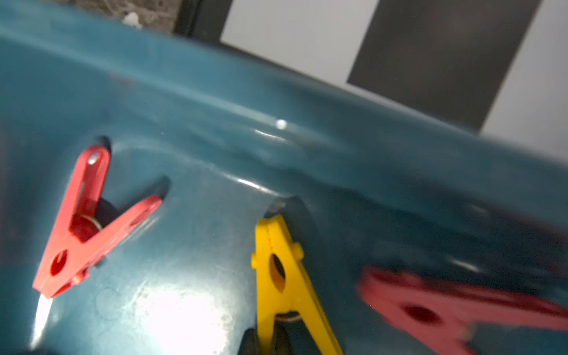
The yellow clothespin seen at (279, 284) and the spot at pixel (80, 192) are 77 mm apart.
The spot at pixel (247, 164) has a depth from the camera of 90 mm.
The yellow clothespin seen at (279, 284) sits 85 mm from the camera.
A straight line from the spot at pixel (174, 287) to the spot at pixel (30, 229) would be 60 mm long.
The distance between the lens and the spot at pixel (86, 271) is 97 mm.
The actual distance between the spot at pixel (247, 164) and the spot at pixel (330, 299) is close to 52 mm.
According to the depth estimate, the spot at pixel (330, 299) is 93 mm from the camera.
